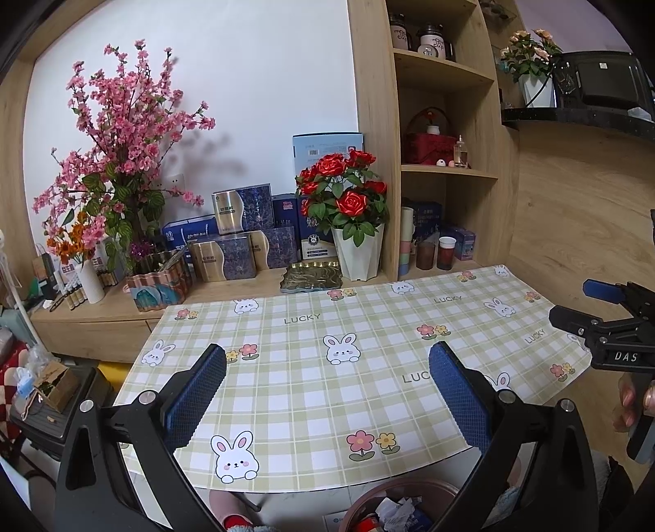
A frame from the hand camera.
Can you tell if the table at pixel 310,392 is closer to the camera than the point at 321,238? True or false?
true

